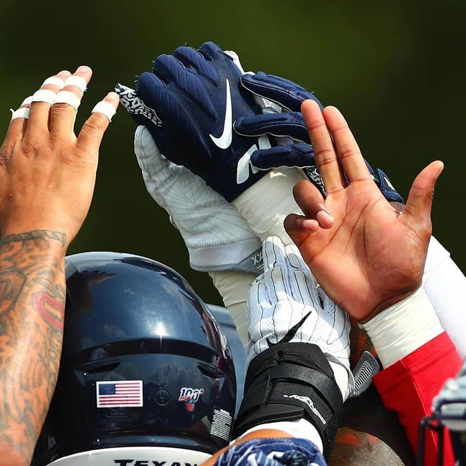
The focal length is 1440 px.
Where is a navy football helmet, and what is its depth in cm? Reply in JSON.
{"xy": [134, 378], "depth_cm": 146.7}
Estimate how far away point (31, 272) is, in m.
1.455
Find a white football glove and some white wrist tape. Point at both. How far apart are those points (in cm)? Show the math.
White football glove: pixel (295, 308), depth: about 153.6 cm
White wrist tape: pixel (403, 327), depth: about 156.3 cm
Gap in the image plane: about 12.1 cm
Depth gap = 156.3 - 153.6 = 2.7 cm
Straight-line distance = sqrt(gap in the image plane^2 + depth gap^2) = sqrt(12.1^2 + 2.7^2) = 12.4 cm
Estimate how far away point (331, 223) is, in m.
1.562
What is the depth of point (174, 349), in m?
1.488
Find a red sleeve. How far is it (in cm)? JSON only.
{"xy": [420, 395], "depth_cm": 155.4}
